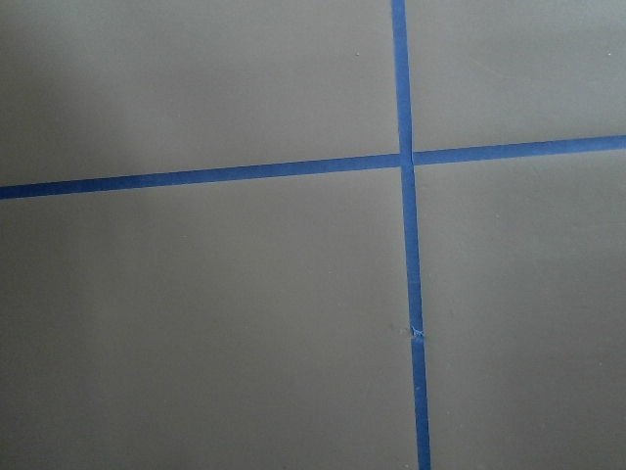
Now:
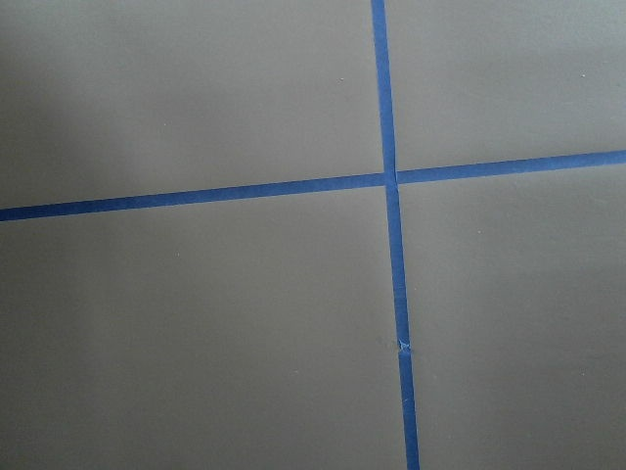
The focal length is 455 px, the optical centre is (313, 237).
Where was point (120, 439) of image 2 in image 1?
[123, 425]
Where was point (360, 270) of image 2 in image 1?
[373, 255]
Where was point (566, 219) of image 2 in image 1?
[588, 204]
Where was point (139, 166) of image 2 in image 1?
[144, 144]
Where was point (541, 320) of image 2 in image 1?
[558, 308]
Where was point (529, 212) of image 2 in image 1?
[549, 197]
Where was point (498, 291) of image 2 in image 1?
[515, 277]
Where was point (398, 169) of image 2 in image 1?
[414, 150]
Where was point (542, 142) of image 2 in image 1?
[565, 123]
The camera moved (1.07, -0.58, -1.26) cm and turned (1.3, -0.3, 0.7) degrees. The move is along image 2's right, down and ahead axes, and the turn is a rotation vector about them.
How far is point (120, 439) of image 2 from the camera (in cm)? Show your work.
In image 1: (123, 425)
Lens distortion: small
Corrected for the turn = (123, 425) rotated by (-1.3, 0.3, -0.7) degrees = (126, 439)
Parallax in x = 126 − 120 = 6 px, too small to triangulate
Depth ≈ 38.6 cm
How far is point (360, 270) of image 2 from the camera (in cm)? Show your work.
In image 1: (373, 255)
Lens distortion: small
Corrected for the turn = (373, 255) rotated by (-1.3, 0.3, -0.7) degrees = (376, 265)
Parallax in x = 376 − 360 = 16 px
Pixels from centre = 376 − 313 = 63 px
Depth = (focal length × move right − pixels from centre × move ahead) / parallax = (455 × 1.07 − 63 × (-1.26)) / 16 = (486.85 − (-79.38)) / 16 = 566.23 / 16 = 35.4 cm
